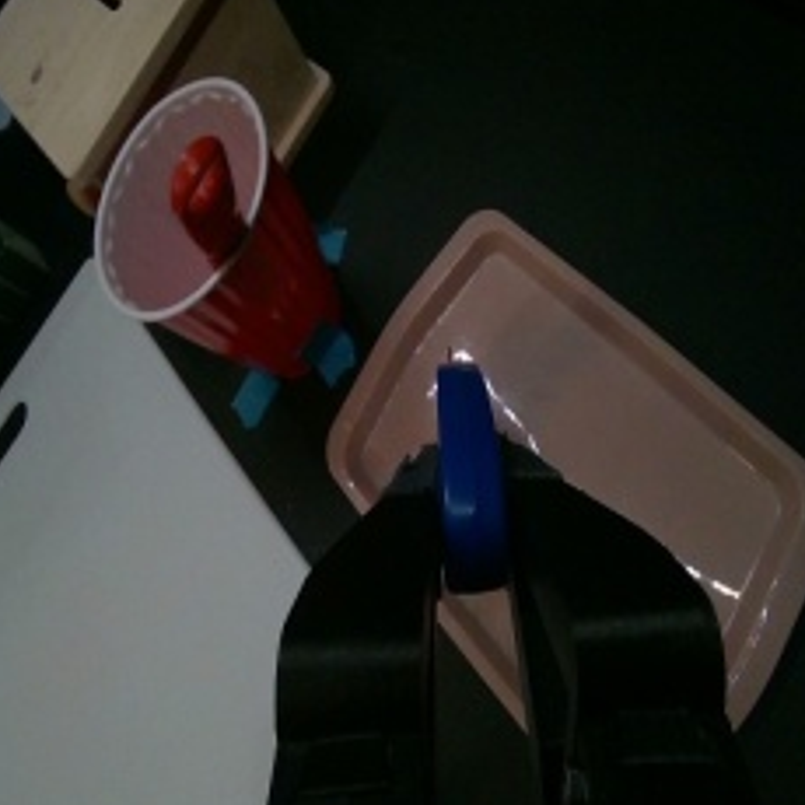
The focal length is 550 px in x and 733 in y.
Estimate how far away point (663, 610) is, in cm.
7.4
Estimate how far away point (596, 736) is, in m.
0.07
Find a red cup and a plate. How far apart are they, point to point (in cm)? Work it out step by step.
Red cup: at (288, 281), depth ≈ 28.1 cm
Plate: at (656, 428), depth ≈ 25.8 cm
Offset in the image plane ≈ 18.8 cm
Depth offset = 28.1 − 25.8 = 2.3 cm
Distance = √(offset in the image plane² + depth offset²) = √(18.8² + 2.3²) = 18.9 cm
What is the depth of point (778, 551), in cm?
22.6
